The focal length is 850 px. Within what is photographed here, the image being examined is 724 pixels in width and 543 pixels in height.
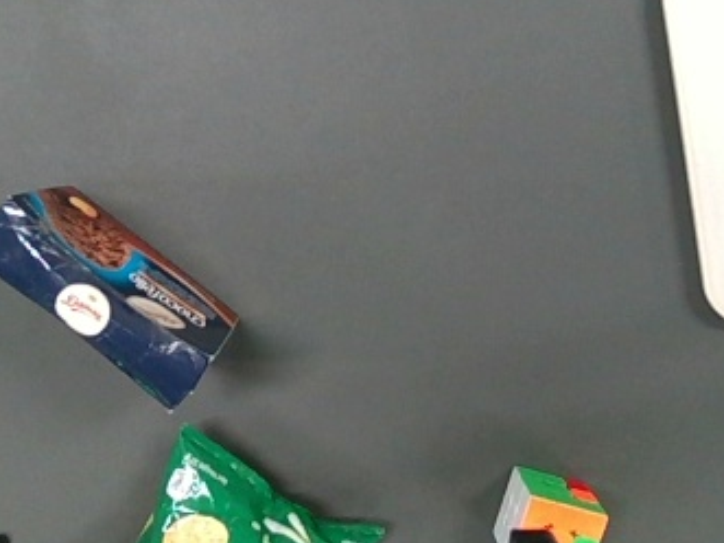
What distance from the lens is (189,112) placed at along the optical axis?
20.31 inches

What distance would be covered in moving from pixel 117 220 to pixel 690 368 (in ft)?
1.265

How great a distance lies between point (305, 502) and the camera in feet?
1.907

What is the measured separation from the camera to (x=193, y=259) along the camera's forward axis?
53.4 cm

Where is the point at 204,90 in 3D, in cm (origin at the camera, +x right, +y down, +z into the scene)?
(-9.7, -11.1, 51.4)

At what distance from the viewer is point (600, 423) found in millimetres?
578

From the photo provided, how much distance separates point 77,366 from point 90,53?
0.202 meters

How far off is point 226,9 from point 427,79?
0.129 meters

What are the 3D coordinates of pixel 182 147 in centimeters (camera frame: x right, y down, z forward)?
(-11.2, -7.7, 52.0)

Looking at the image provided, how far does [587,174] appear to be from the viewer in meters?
0.540

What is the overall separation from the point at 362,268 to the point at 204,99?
0.474 ft

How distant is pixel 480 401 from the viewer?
57.1 centimetres

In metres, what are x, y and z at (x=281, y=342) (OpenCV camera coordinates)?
(-0.054, 0.046, 0.554)

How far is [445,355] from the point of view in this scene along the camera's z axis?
56.3 centimetres

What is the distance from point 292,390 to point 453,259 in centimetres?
13.7

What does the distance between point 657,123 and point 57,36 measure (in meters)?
0.372

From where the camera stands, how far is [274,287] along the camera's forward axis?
21.44 inches

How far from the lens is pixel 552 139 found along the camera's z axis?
1.750 feet
